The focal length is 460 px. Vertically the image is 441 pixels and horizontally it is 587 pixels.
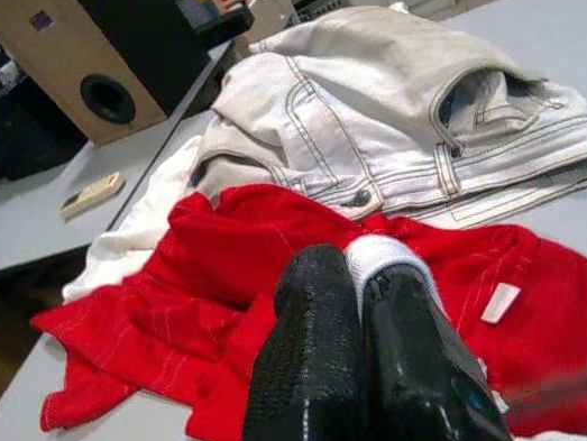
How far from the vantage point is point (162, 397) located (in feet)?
1.30

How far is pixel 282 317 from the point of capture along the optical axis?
0.251ft

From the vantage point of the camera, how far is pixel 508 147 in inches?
14.40

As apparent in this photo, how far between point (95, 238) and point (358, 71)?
17.67 inches

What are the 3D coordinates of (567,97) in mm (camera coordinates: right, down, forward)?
(224, -101, 368)

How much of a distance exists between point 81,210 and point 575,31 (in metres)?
0.74

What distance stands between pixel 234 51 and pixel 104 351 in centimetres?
86.6

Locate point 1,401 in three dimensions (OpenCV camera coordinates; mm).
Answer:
(-312, 194, 501)

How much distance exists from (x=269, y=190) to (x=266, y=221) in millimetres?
28

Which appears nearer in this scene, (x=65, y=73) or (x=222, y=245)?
(x=222, y=245)

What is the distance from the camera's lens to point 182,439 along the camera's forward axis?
0.35 meters

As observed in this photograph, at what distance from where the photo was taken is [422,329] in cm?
6.3

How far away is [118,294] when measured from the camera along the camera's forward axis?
0.50m

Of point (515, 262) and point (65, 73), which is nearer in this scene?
point (515, 262)

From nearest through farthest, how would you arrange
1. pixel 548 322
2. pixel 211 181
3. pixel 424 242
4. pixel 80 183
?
pixel 548 322 < pixel 424 242 < pixel 211 181 < pixel 80 183

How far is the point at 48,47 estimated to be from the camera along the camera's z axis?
0.85 m

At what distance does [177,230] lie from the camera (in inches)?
14.63

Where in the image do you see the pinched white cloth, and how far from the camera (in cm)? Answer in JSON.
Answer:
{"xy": [381, 254], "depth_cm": 7.9}
